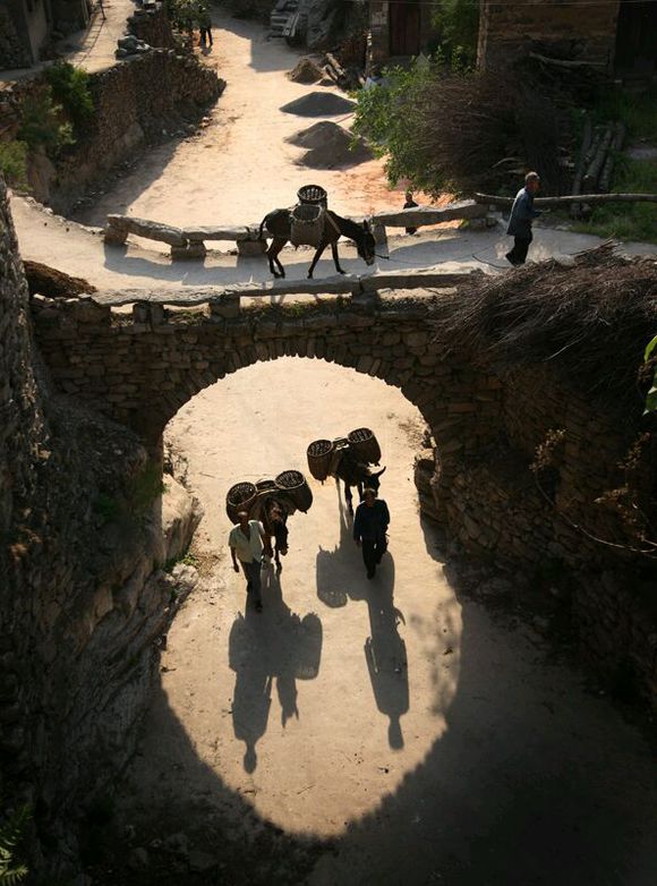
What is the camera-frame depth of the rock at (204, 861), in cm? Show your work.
Edges: (189, 863), (217, 863)
True span parallel to the image plane ≈ 27.4 cm
Apparent span = 217 − 189 = 28 px
Focal length ≈ 860 px
Distance = focal length × true span / apparent span = 860 × 27.4 / 28 = 841.6 cm
